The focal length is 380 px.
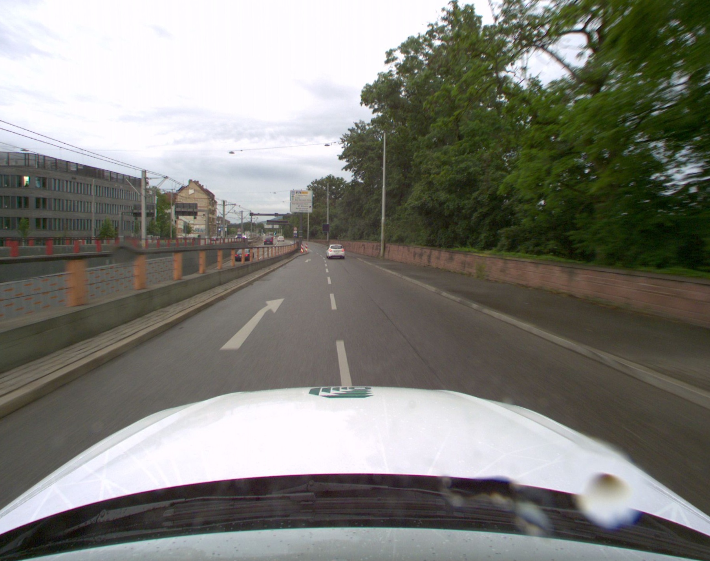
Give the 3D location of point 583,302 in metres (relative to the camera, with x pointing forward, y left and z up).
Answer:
(9.46, -5.40, -0.47)

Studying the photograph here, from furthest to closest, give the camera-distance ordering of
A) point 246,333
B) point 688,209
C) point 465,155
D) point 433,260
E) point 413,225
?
point 413,225
point 433,260
point 465,155
point 688,209
point 246,333

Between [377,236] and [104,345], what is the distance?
1568 inches

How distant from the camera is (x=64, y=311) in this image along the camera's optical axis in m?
5.03

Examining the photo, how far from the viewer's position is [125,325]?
640 cm

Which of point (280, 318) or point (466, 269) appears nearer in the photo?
point (280, 318)

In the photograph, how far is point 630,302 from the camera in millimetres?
8357

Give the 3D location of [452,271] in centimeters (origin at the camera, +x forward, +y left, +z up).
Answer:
(1887, -470, 50)

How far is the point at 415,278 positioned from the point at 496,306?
702 cm

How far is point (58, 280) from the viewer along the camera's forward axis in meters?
17.6

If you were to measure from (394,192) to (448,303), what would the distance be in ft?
124

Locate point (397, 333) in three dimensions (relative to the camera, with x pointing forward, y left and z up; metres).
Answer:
(6.62, -0.71, -0.87)

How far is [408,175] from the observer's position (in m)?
42.9

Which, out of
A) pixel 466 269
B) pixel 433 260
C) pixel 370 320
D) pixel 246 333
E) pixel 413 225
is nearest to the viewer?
pixel 246 333

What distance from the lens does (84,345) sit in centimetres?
511

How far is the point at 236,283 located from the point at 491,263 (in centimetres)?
954

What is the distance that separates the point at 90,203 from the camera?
249 ft

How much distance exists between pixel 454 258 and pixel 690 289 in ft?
38.9

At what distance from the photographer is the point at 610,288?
892 centimetres

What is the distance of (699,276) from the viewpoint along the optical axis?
22.8 feet

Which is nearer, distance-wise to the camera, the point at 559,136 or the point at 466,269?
the point at 559,136

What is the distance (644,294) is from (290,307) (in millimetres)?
7437

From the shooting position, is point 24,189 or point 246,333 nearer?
point 246,333
